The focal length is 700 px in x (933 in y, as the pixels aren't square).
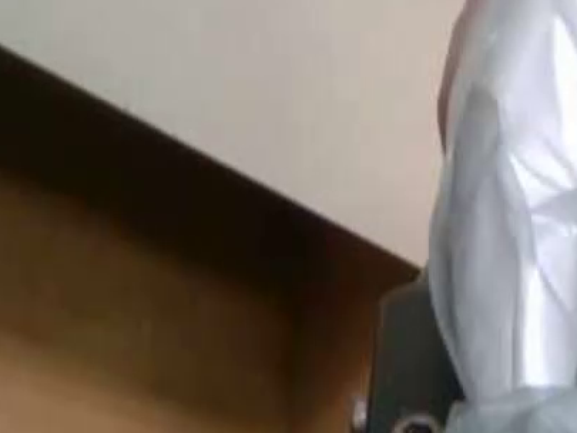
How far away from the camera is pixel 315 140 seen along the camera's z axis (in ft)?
0.907

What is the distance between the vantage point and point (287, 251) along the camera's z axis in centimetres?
61.2

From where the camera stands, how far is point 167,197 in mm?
594

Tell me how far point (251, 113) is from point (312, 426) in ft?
0.697

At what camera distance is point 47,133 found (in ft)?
1.905

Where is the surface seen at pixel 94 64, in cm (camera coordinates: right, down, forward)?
(-6.9, -4.1, 27.3)

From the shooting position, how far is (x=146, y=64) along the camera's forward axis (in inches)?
10.63

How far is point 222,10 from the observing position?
256 mm

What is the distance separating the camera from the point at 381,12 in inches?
9.81

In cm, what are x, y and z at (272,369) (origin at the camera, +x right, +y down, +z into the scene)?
(-1.0, 8.6, 52.7)

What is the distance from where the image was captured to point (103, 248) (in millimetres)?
535

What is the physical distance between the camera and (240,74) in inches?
10.52

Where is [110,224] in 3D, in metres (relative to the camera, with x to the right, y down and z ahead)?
(-0.129, 0.005, 0.551)
